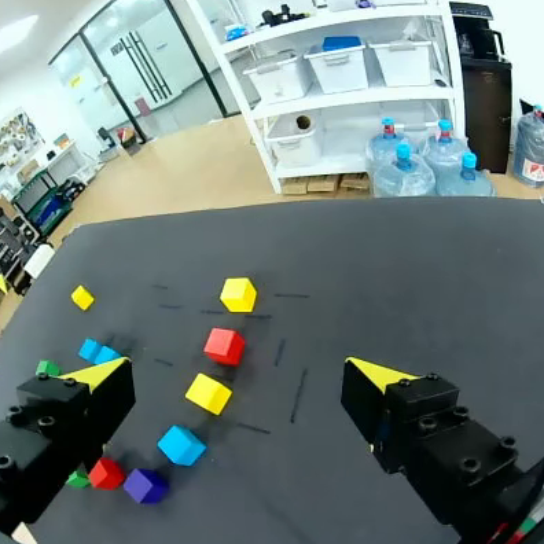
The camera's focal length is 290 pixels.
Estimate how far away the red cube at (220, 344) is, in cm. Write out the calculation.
Actual size ~ 3.9 cm
Edge pixels: (208, 340), (242, 352)
Size in pixels = sqrt((242 - 208)**2 + (352 - 340)**2) = 36 px
Distance = focal length * actual size / size in pixels = 290 * 3.9 / 36 = 31.4 cm
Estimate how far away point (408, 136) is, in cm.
110.3
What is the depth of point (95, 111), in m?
4.15
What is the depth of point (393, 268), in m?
0.31
